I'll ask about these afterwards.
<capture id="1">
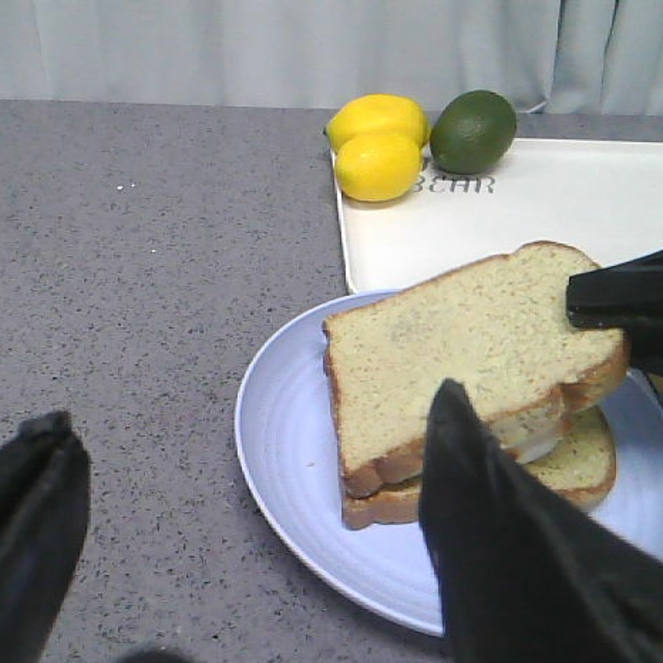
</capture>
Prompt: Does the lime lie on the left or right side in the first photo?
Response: right

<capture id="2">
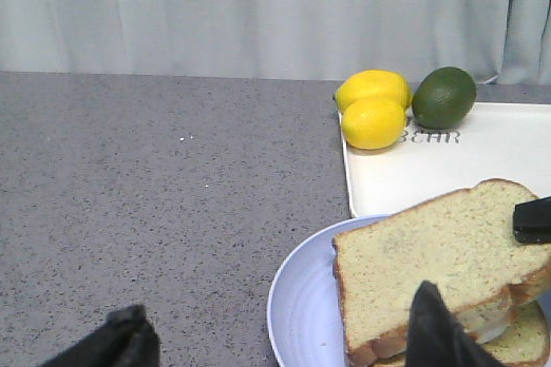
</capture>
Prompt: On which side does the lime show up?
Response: right

